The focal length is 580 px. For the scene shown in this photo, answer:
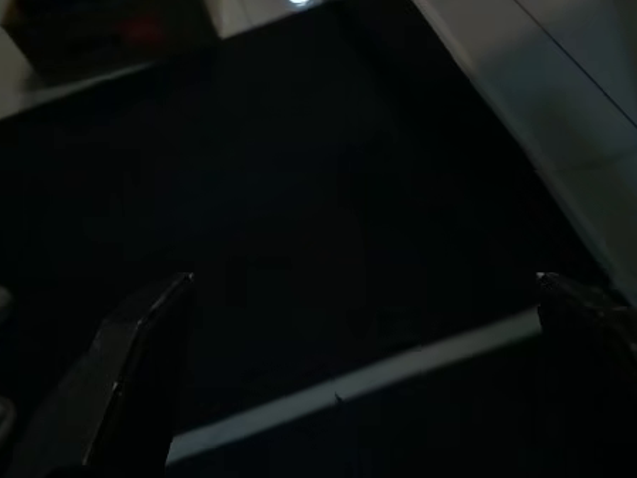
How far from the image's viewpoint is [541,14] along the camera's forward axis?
3.953 ft

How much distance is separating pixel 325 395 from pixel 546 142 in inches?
23.00

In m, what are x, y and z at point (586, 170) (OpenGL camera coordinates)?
(0.450, 0.115, -0.956)

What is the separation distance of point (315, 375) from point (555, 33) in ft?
2.804

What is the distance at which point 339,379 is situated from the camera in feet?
2.710

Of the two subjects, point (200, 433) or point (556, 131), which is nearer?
point (200, 433)

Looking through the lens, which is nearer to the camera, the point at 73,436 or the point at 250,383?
the point at 73,436

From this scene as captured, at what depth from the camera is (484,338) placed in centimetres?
81.8

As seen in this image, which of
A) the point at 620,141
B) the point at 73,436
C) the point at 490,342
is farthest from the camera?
the point at 620,141

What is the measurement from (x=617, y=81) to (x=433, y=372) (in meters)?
0.672

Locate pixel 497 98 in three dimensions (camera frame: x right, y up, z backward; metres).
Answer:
(0.340, 0.268, -1.088)

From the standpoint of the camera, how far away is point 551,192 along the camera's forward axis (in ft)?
3.080

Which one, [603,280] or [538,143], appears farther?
[538,143]

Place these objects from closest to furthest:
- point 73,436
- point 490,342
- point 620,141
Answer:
point 73,436 < point 490,342 < point 620,141

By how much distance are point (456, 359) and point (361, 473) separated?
202 mm

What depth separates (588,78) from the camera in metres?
1.074

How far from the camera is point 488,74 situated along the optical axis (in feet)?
3.704

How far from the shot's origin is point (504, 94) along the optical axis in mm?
1090

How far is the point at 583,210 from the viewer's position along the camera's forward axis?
2.986 ft

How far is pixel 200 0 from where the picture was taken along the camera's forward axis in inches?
50.25

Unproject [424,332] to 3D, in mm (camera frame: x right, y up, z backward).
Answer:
(155, -136, -840)
